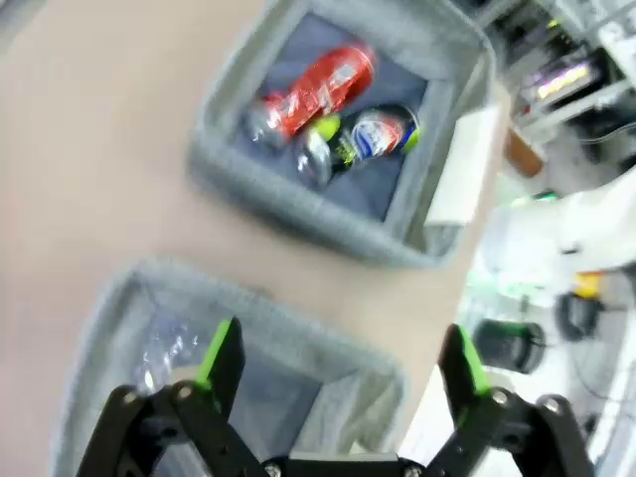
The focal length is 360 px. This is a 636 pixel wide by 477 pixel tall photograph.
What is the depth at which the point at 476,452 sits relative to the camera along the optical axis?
0.228 feet

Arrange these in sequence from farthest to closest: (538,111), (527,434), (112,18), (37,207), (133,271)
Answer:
(538,111) > (112,18) > (37,207) > (133,271) > (527,434)

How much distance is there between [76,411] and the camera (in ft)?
0.63

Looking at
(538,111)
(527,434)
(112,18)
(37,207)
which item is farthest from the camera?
(538,111)

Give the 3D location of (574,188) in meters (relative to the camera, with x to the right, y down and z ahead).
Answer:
(1.524, -0.329, 1.747)

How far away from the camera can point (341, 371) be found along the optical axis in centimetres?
30.4

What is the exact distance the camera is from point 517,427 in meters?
0.08

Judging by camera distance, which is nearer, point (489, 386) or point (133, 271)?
point (489, 386)

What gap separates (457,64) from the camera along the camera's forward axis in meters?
0.37

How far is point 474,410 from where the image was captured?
0.09 metres

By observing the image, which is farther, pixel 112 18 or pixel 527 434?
pixel 112 18

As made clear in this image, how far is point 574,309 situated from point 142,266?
0.77 meters

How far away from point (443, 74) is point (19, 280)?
1.648ft

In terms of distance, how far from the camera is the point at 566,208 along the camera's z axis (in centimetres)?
41.8

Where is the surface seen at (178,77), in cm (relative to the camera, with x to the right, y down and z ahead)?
(-13.7, -16.4, 31.1)

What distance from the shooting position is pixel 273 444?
0.29m

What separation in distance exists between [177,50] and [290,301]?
0.28 meters

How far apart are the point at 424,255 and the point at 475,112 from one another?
168 mm

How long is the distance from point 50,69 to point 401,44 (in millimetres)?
393

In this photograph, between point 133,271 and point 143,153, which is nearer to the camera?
point 133,271

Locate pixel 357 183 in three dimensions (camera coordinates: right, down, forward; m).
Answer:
(0.038, -0.059, 0.346)

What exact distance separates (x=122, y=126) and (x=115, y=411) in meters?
0.29

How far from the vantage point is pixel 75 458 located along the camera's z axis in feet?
0.69
